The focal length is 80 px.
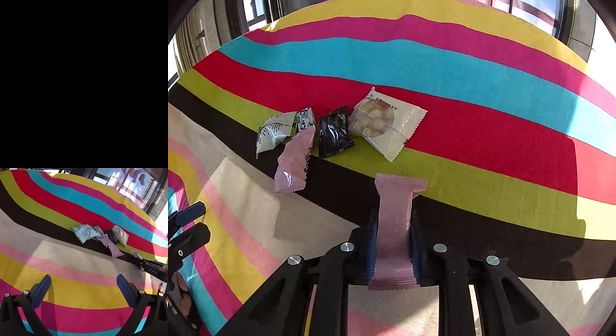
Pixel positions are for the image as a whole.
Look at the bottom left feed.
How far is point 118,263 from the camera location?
0.622 ft

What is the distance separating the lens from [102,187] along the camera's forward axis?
9.47 inches

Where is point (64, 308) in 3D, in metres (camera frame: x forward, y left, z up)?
(0.090, 0.028, -0.080)

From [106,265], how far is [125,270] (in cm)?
6.0

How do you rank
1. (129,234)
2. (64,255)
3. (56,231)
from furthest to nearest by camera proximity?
(129,234)
(56,231)
(64,255)

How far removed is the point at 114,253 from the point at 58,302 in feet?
0.524

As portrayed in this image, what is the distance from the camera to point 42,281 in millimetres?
88

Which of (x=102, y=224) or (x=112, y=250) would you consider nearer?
(x=112, y=250)

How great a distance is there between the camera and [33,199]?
0.157 metres

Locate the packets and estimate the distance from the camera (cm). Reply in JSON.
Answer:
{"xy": [101, 235], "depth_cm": 21.6}

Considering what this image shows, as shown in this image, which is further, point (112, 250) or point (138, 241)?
point (138, 241)

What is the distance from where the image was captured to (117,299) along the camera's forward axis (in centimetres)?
12.5

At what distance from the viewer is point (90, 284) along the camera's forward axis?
0.130 m

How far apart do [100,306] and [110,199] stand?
344 mm

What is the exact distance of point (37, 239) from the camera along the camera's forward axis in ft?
0.491

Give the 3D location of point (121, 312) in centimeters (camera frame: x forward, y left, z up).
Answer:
(10.7, -7.2, -11.4)

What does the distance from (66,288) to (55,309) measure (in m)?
0.038

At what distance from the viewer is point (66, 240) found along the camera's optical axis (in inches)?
7.02

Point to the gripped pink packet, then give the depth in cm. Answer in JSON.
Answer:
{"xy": [135, 254], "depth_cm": 22.4}
